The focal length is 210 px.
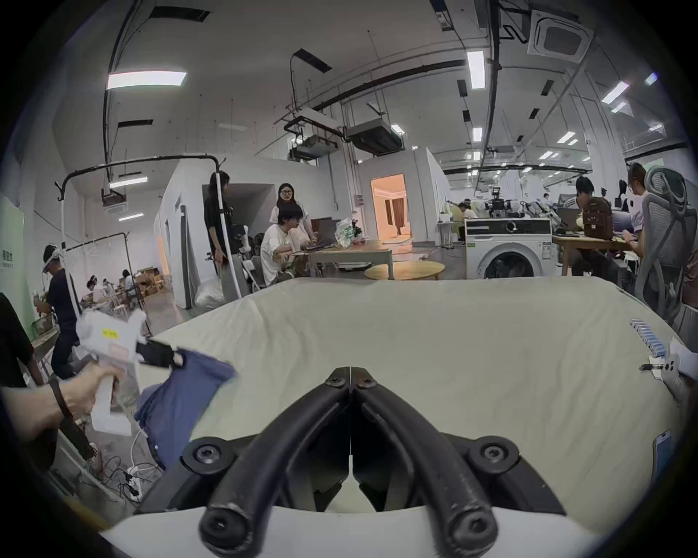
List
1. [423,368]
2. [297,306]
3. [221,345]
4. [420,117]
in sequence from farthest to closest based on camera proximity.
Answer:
[420,117], [297,306], [221,345], [423,368]

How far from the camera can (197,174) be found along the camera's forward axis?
307.9cm

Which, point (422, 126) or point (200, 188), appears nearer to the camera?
point (200, 188)

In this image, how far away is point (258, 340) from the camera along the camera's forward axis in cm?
58.9

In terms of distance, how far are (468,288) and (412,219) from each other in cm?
557.3

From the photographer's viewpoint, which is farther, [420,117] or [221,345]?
[420,117]

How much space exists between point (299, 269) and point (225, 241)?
870 mm

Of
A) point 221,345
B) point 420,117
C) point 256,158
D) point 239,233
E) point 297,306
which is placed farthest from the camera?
point 420,117

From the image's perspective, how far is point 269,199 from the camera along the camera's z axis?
15.846 feet

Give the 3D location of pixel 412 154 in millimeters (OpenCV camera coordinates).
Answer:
(1901, -3721, 5237)

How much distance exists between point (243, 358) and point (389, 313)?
0.479m

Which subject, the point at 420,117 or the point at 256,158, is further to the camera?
the point at 420,117

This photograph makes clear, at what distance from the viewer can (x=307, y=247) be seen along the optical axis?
1.579m

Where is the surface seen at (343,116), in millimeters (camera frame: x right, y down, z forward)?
(-162, -4848, 4894)

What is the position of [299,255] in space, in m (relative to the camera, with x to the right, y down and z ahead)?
(-0.365, -0.177, 1.504)

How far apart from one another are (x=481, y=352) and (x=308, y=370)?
397mm

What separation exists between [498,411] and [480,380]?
0.081 metres

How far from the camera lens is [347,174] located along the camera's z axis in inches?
226.72

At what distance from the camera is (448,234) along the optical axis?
5.504 m

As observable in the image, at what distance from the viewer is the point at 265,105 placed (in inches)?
174.12

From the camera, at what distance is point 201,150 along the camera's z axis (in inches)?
156.18

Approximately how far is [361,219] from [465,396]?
645.6cm

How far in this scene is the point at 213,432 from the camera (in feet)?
0.833
